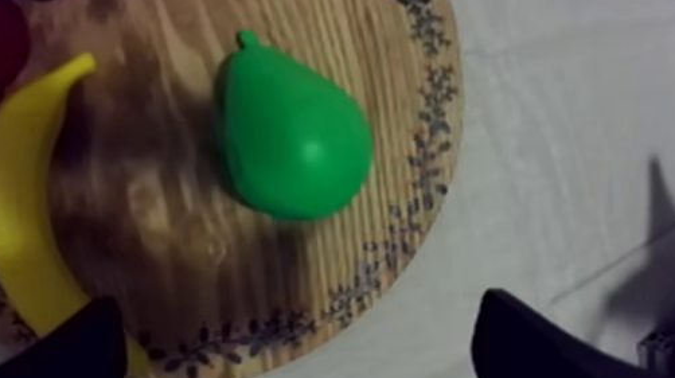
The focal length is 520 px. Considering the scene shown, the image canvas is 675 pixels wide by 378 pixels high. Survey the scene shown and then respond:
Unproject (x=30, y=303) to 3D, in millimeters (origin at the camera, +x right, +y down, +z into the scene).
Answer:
(-136, 51, 199)

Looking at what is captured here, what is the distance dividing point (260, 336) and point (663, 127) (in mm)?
361

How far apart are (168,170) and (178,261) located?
0.047 meters

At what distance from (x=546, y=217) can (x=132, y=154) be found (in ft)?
0.865

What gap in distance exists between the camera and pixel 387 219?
0.281m

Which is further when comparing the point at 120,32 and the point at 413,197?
the point at 413,197

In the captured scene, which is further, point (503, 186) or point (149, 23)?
point (503, 186)

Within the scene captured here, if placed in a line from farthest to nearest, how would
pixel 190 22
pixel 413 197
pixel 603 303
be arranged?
pixel 603 303, pixel 413 197, pixel 190 22

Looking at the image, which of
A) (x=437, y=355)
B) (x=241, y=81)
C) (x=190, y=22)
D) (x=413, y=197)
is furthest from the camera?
(x=437, y=355)

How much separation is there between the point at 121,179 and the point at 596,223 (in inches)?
12.62

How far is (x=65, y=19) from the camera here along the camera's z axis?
9.12 inches

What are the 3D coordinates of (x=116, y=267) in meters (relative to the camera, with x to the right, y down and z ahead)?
(-0.111, 0.039, 0.245)

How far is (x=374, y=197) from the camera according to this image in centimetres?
27.9

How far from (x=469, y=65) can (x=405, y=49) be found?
5.2 centimetres

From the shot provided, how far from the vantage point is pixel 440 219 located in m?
0.308

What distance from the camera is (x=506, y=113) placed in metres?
0.320

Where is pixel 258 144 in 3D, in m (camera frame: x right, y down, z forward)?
(-0.033, -0.018, 0.214)

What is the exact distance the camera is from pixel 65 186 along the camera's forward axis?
0.236m

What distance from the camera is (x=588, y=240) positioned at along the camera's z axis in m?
0.350

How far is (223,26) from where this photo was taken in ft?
0.851

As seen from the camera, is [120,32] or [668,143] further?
[668,143]

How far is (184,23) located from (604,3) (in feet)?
1.012

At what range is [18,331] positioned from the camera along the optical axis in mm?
221
